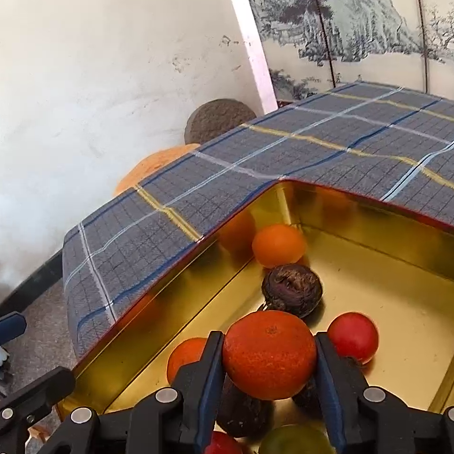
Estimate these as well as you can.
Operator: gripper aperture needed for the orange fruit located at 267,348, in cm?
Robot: 3.4 cm
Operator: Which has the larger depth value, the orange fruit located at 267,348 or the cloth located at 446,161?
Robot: The cloth
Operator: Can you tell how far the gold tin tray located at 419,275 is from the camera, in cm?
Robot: 18.8 cm
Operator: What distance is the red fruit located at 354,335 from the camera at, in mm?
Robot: 146 mm
